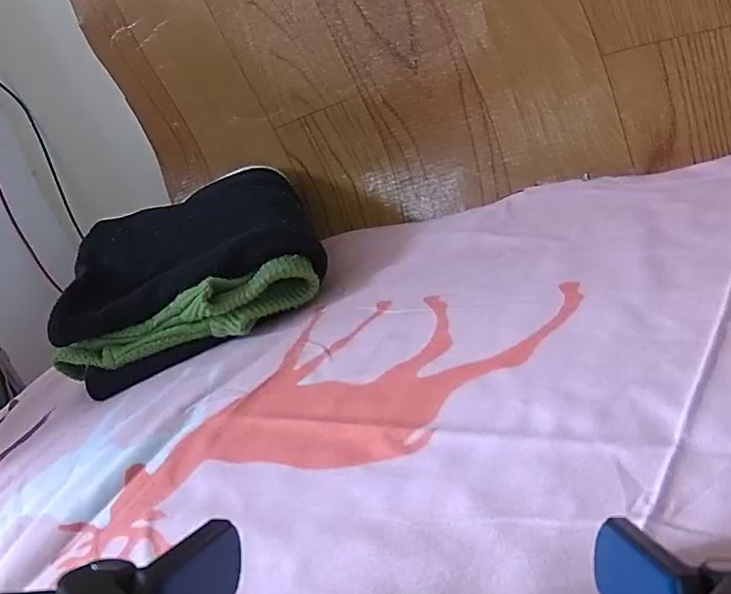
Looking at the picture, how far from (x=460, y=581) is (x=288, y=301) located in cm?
22.6

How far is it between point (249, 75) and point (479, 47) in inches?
6.68

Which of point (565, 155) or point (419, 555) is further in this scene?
point (565, 155)

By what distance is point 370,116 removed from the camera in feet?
1.374

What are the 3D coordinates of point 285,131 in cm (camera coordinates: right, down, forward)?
(-5.4, -11.1, 46.3)

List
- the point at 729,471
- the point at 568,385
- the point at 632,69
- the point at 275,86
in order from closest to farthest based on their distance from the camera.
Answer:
the point at 729,471
the point at 568,385
the point at 632,69
the point at 275,86

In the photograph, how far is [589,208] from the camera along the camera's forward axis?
1.047 ft

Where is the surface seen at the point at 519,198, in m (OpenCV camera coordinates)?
(0.082, -0.054, 0.371)

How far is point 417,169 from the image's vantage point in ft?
1.351

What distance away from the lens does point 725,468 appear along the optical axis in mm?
153

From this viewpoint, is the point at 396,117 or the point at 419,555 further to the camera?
the point at 396,117

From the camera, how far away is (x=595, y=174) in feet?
1.115

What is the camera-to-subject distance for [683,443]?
16.7 cm

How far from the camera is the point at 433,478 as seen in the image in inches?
8.01

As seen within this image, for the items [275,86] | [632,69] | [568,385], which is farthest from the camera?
[275,86]

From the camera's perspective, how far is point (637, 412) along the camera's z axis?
0.186 meters

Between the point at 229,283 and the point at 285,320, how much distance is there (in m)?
0.036

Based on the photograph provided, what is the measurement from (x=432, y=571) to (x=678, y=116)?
0.805ft

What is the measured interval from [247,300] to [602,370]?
0.675 feet

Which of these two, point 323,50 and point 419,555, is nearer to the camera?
point 419,555

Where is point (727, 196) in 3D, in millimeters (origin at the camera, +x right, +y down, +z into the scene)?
(153, -47, 271)

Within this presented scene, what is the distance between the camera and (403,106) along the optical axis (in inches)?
15.82

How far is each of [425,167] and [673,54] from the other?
0.159m
